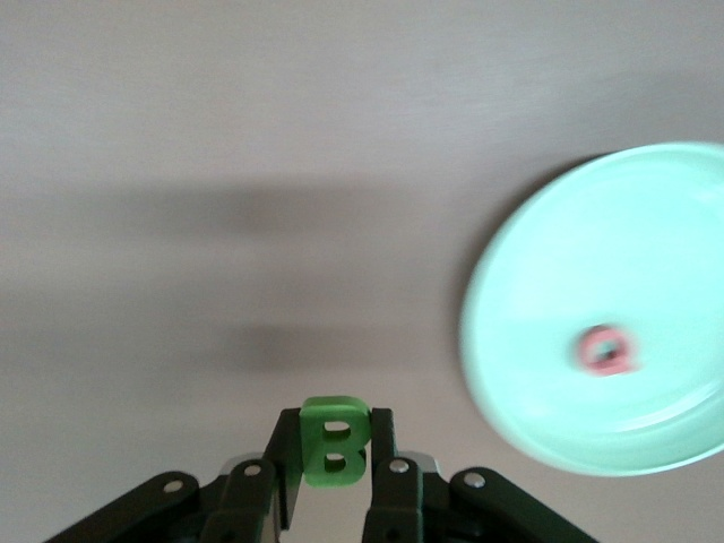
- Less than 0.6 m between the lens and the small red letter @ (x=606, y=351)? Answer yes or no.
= Yes
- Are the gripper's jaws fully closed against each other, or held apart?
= The jaws are held apart, closed onto an object between them.
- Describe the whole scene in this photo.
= A black gripper at the bottom of the view holds a green letter-shaped piece above a plain grey surface. To the right, partly out of frame, is a round mint-coloured plate with a small, blurry pinkish-red piece with a hole in it. Dark, blurry shadows or reflections show on the surface to the left.
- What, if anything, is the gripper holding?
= The gripper is holding a green piece shaped like the letter B.
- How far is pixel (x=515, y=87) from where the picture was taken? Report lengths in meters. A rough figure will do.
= 0.24
